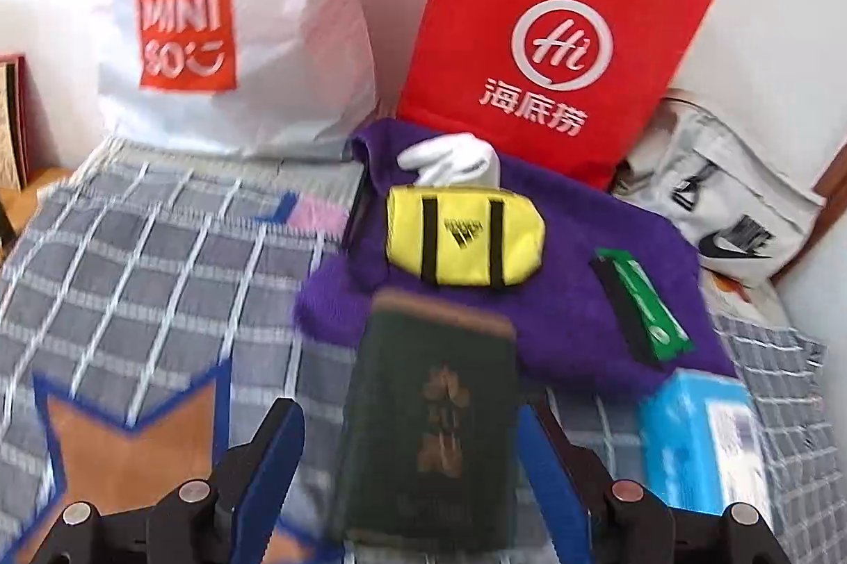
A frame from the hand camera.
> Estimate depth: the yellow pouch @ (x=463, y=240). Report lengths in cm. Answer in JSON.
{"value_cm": 29}
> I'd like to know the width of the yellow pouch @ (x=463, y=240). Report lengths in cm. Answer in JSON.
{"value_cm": 7}
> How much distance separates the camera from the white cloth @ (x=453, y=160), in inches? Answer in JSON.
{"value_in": 13}
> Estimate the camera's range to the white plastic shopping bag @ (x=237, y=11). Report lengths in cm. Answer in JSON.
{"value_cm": 20}
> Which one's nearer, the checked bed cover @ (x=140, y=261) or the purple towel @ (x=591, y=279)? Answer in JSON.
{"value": "checked bed cover"}
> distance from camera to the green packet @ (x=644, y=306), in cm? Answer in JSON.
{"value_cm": 35}
